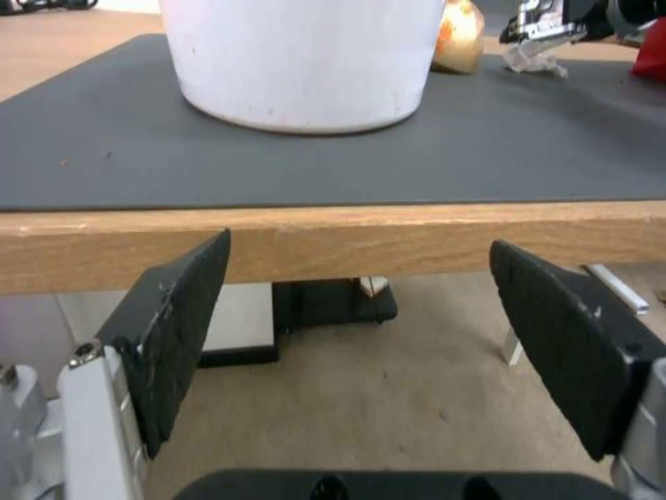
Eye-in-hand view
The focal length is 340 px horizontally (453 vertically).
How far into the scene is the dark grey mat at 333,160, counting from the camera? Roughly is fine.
19 centimetres
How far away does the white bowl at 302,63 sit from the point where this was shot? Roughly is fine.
19 centimetres
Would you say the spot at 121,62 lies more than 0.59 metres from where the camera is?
no
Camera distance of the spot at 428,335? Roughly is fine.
121 centimetres
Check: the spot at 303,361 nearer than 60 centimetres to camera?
no
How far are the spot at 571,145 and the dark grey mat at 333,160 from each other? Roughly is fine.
17 centimetres
